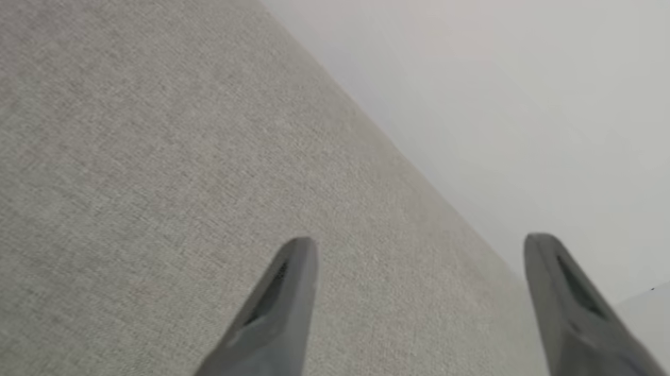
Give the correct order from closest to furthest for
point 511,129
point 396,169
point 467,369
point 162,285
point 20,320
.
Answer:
point 20,320
point 162,285
point 467,369
point 396,169
point 511,129

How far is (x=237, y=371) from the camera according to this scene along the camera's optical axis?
0.076 meters

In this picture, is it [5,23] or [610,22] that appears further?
[610,22]

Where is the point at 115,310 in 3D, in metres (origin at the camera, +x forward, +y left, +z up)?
(0.196, 0.075, -0.043)

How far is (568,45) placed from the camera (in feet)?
1.782

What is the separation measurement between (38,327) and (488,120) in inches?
20.93

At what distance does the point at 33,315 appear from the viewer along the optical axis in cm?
17.8

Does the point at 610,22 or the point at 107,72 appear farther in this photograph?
the point at 610,22

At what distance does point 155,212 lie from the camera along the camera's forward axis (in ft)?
0.744

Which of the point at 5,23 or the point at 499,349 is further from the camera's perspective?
the point at 499,349

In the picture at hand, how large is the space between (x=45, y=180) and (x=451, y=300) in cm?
25.3

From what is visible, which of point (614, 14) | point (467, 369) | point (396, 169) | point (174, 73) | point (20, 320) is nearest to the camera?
point (20, 320)

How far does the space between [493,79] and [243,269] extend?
436mm

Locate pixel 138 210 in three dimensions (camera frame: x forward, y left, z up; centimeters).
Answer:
(22.2, 7.6, -0.9)

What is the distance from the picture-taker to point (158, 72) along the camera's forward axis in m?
0.272

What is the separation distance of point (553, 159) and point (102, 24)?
541mm

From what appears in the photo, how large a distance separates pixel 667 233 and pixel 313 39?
0.557 m

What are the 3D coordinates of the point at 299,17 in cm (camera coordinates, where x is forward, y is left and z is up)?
(56.6, 3.7, 18.1)

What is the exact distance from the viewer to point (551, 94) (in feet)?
1.910

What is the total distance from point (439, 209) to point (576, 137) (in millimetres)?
294

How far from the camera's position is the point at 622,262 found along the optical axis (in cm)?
73.2

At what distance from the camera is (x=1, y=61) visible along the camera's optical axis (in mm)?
214

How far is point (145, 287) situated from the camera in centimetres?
20.8
